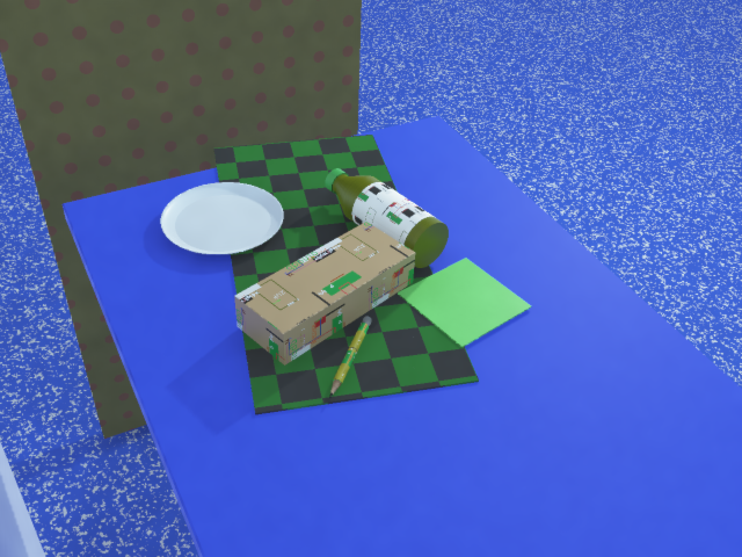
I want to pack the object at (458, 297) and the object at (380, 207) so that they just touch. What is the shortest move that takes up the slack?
about 0.016 meters

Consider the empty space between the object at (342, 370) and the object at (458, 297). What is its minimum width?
about 0.054 meters

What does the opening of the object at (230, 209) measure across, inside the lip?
about 0.148 meters

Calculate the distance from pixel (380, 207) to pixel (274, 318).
about 0.217 meters

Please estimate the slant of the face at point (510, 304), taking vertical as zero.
about 90°

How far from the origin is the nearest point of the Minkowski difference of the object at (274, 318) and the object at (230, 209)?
about 0.084 meters

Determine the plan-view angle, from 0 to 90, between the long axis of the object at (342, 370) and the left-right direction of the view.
about 72°

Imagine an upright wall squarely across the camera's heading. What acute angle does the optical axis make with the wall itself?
about 50°

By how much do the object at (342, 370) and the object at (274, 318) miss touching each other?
about 0.008 meters

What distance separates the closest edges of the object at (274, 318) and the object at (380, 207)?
about 0.007 meters

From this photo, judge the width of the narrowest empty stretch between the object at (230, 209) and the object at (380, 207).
about 0.062 meters

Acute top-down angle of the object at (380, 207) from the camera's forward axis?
about 43°

